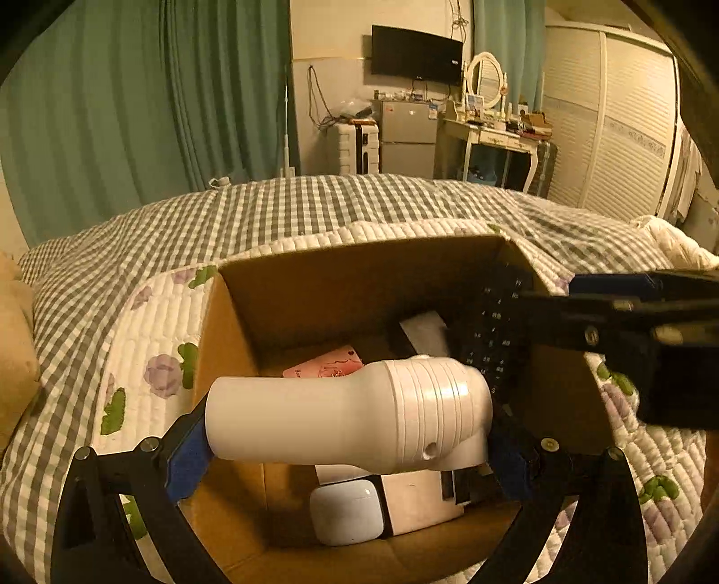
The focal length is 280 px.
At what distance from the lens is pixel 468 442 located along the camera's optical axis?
78mm

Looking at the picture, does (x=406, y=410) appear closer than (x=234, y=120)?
Yes

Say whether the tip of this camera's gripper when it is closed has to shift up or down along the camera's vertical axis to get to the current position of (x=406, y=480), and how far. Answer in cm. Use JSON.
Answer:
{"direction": "down", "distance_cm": 8.1}

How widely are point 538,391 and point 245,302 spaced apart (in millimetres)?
226

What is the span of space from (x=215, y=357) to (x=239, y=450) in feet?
0.266

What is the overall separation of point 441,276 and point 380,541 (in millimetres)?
205

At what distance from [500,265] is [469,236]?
0.033 meters

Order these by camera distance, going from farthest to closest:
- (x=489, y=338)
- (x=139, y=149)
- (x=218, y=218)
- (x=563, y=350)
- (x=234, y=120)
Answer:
(x=234, y=120)
(x=139, y=149)
(x=218, y=218)
(x=489, y=338)
(x=563, y=350)

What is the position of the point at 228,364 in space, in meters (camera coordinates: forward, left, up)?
(0.164, 0.077, -0.036)

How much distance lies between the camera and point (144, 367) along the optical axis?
0.211 meters

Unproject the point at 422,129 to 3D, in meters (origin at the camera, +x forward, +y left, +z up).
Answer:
(1.556, -0.506, 1.220)

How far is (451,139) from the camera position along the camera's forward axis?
1.731 meters

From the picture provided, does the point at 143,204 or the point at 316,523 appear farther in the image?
the point at 143,204

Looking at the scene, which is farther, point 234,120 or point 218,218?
point 234,120

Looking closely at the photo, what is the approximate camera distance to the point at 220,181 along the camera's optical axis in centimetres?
135.1

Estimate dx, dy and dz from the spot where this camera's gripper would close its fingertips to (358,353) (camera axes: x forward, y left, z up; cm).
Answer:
(11.3, -0.9, -0.5)

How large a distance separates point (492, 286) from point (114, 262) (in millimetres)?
481

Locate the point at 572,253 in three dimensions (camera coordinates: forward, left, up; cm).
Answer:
(27.8, -30.3, 7.5)

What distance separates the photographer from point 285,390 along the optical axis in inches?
3.41

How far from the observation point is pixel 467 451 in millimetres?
77

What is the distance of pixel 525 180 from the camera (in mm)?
1826

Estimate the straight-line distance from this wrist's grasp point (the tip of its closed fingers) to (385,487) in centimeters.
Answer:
9.3

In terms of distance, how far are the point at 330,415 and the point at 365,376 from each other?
1.7 cm

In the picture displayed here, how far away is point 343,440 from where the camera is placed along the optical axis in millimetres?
78

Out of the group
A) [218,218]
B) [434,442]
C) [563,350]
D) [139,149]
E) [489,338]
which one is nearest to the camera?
[434,442]

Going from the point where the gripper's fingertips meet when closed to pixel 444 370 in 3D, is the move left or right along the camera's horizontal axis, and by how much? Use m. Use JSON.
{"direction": "right", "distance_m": 0.032}

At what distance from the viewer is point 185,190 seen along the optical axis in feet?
5.748
